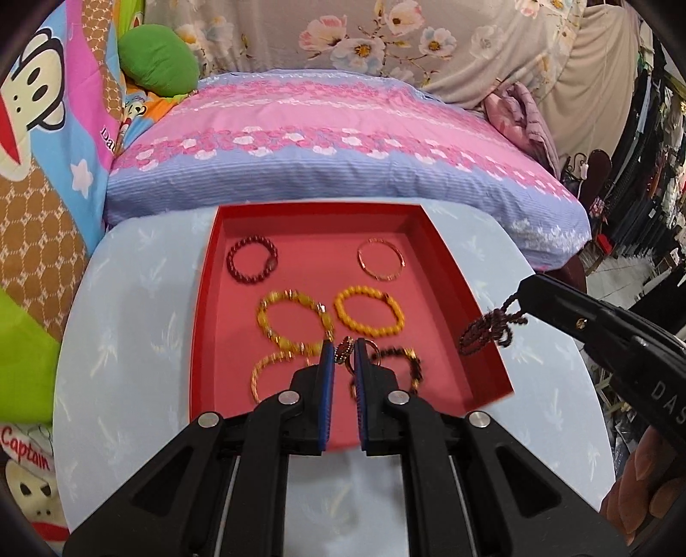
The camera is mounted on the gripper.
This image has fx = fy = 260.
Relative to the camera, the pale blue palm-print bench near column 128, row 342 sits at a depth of 7.6 inches.
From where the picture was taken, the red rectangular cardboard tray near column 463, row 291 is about 9.5 inches away.
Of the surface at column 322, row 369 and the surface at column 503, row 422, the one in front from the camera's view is the surface at column 322, row 369.
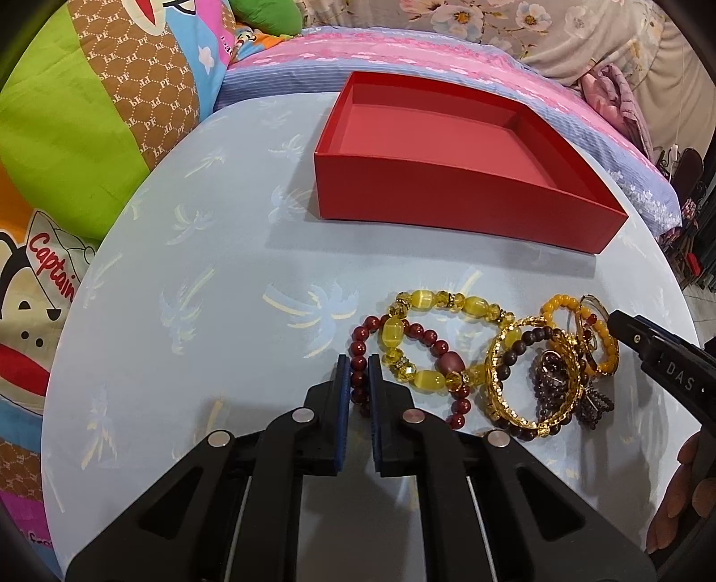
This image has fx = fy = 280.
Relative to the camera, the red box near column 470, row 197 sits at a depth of 5.9 inches.
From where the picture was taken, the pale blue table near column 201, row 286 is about 5.8 inches away.
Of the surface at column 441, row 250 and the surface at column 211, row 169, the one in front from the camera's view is the surface at column 441, row 250.
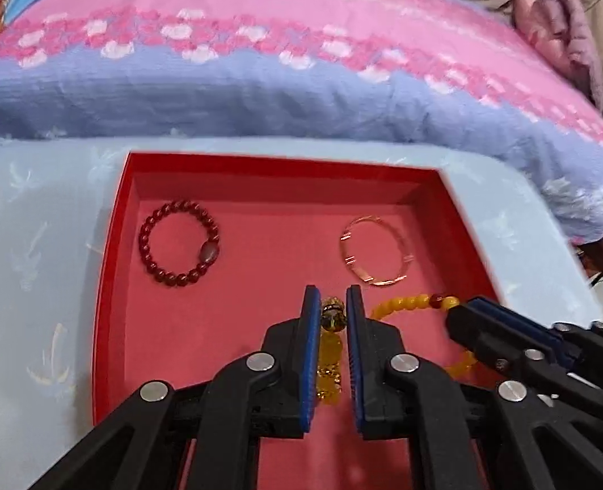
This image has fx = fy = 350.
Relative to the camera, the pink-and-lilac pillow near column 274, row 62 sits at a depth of 13.0 inches.
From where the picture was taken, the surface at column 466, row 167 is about 14.2 inches away.
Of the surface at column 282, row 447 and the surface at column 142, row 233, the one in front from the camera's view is the surface at column 282, row 447.
